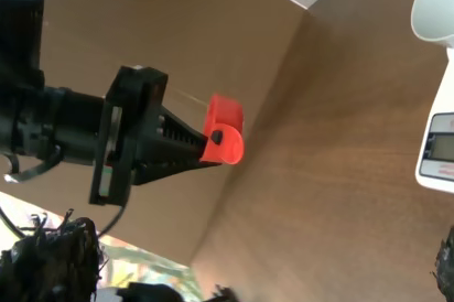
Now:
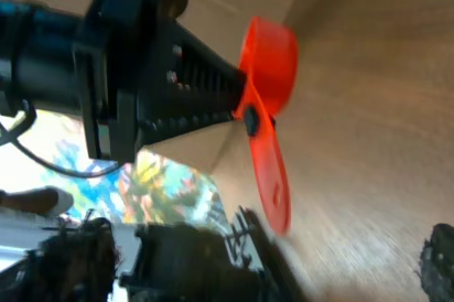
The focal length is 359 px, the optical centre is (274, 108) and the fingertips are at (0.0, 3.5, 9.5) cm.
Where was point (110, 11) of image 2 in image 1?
[125, 85]
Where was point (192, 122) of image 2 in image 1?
[172, 167]
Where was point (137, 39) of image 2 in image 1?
[138, 106]
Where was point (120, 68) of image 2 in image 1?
[127, 123]
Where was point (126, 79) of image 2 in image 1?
[130, 130]
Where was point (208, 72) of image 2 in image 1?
[182, 134]
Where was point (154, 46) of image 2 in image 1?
[147, 114]
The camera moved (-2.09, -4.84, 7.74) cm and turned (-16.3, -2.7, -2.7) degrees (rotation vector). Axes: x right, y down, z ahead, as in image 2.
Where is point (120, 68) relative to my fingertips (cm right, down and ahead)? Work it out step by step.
In image 1: (127, 123)
Lens distortion: small
Corrected for the turn = (127, 123) rotated by (16.3, 2.7, 2.7) degrees = (144, 13)
Parallax in y = 13 − 68 = -55 px
Pixels from centre = 13 − 108 = -95 px
Depth = (focal length × move down − pixels from centre × move ahead) ÷ parallax = (359 × (-4.84) − (-95) × 7.74) ÷ (-55) = (-1737.56 − (-735.3)) ÷ (-55) = -1002.26 ÷ (-55) = 18.2 cm
Right of the camera = (x − centre x) × depth ÷ focal length = (120 − 274) × 18.2 ÷ 359 = -7.8 cm
Down from the camera = (y − centre y) × depth ÷ focal length = (68 − 108) × 18.2 ÷ 359 = -2.0 cm
From the fingertips = (right, down, depth) − fingertips = (-7.8, -2.0, 18.2) − (0.0, 3.5, 9.5) = (-7.8, -5.5, 8.7) cm
Between the fingers? no
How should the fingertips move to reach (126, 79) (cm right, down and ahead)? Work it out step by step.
In image 1: (130, 130)
Lens distortion: small
Corrected for the turn = (130, 130) rotated by (16.3, 2.7, 2.7) degrees = (147, 20)
Parallax in y = 20 − 79 = -59 px
Pixels from centre = 20 − 108 = -88 px
Depth = (focal length × move down − pixels from centre × move ahead) ÷ parallax = (359 × (-4.84) − (-88) × 7.74) ÷ (-59) = (-1737.56 − (-681.12)) ÷ (-59) = -1056.44 ÷ (-59) = 17.9 cm
Right of the camera = (x − centre x) × depth ÷ focal length = (126 − 274) × 17.9 ÷ 359 = -7.4 cm
Down from the camera = (y − centre y) × depth ÷ focal length = (79 − 108) × 17.9 ÷ 359 = -1.4 cm
From the fingertips = (right, down, depth) − fingertips = (-7.4, -1.4, 17.9) − (0.0, 3.5, 9.5) = (-7.4, -4.9, 8.4) cm
Between the fingers? no
